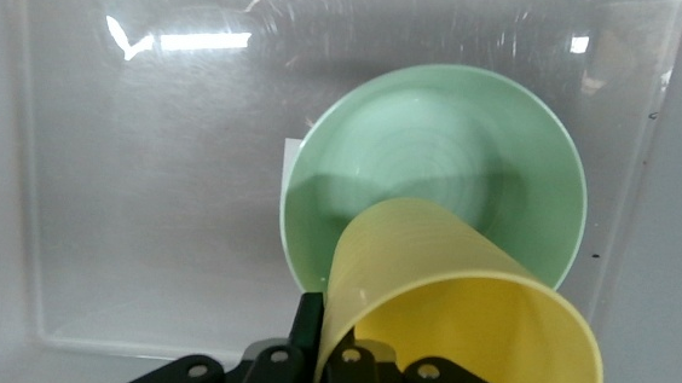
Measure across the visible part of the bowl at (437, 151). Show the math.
Actual size ≈ 12.3 cm
Opposite edges: (283, 179), (584, 176)
Size in pixels = √((584 − 283)² + (179 − 176)²) = 301 px
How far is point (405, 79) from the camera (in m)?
0.207
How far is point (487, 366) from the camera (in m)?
0.166
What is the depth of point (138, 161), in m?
0.218
